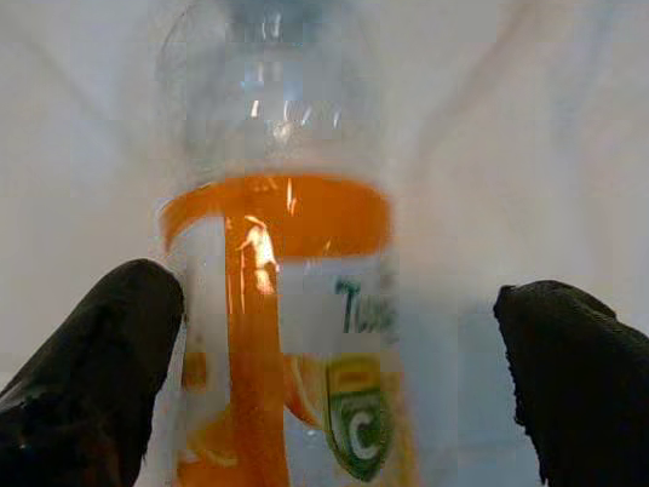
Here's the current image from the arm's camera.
Query: What is the depth value of the surface at (575, 337) (cm)?
Result: 7.9cm.
Query: What's the camera depth reading for the surface at (0, 138) (cm)?
Result: 13.7cm.
Query: distance from camera to the orange label @ (277, 328) (cm)?
Result: 9.3cm.
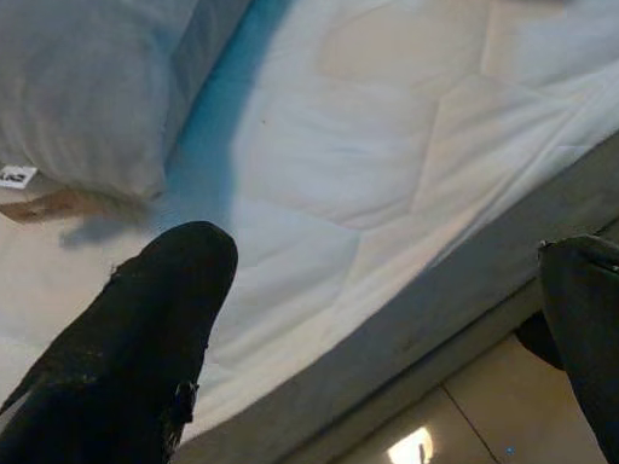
Query: What is the depth value of the surface at (414, 99) (cm)?
Result: 33.7cm.
Query: What's the camera depth reading for the surface at (356, 323) (cm)?
Result: 32.7cm.
Query: distance from camera to the surface at (12, 344) (cm)?
Result: 33.9cm.
